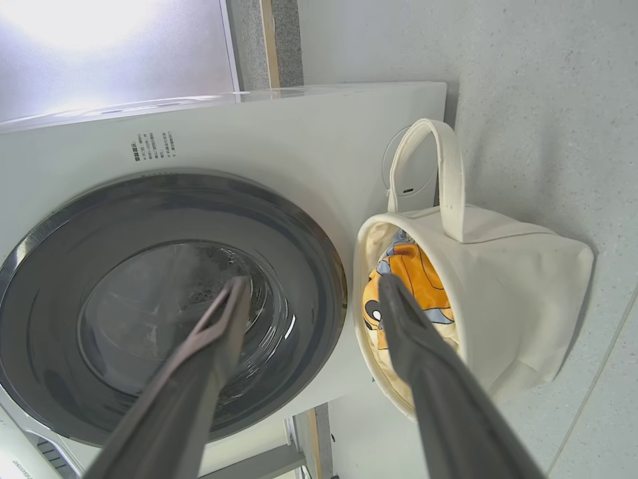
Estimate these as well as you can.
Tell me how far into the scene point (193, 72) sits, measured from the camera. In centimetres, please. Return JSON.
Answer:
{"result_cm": 119.6}
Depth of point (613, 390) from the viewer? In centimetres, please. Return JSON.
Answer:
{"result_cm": 40.5}
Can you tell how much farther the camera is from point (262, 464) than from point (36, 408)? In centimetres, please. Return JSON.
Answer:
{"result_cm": 171.9}
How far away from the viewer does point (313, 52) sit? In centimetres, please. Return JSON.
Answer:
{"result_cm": 97.1}
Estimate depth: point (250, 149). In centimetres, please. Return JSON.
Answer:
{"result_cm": 42.8}
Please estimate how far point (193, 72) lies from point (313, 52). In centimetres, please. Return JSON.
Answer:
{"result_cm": 50.6}
